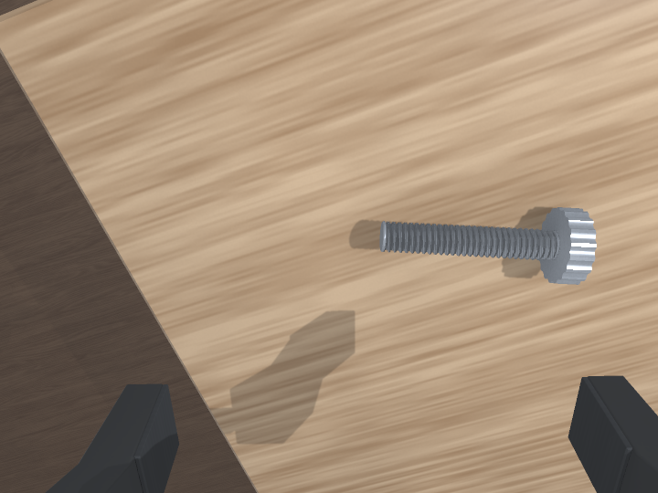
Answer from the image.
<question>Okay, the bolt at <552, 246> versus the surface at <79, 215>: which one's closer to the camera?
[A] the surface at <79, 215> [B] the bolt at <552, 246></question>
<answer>B</answer>
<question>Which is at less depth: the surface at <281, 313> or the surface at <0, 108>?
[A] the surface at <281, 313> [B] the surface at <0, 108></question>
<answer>A</answer>
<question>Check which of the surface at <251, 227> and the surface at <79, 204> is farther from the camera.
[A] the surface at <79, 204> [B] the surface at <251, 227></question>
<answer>A</answer>
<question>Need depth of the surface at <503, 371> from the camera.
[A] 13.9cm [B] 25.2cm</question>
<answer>B</answer>
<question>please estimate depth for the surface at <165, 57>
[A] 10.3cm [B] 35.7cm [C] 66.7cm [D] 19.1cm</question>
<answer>D</answer>
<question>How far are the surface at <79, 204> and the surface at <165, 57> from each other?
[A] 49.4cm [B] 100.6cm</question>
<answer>B</answer>
